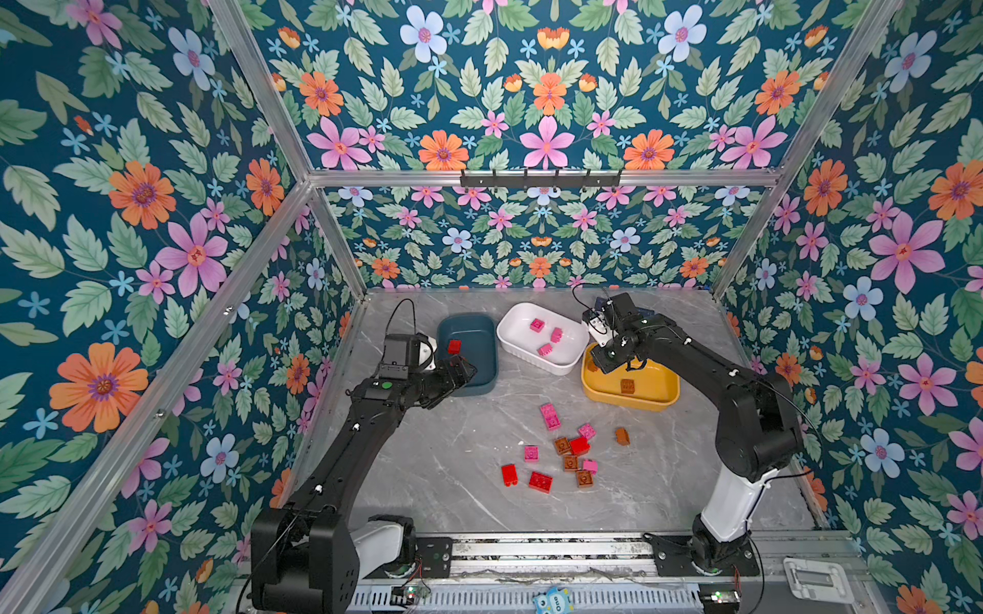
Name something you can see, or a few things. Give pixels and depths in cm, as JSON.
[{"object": "pink lego brick cluster", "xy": [531, 453], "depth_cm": 86.7}, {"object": "pink double lego brick", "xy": [552, 419], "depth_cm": 92.5}, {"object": "red lego brick upright", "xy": [509, 472], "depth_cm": 85.4}, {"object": "orange lego brick", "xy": [570, 463], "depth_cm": 85.7}, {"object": "red lego brick", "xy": [579, 447], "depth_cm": 87.9}, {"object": "orange brown lego brick", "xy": [562, 445], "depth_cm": 88.7}]
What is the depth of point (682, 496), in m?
0.833
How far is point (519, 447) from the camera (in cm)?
89.3
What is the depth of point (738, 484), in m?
0.548
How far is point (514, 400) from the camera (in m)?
0.984
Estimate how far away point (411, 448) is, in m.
0.903
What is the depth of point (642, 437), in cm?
91.4
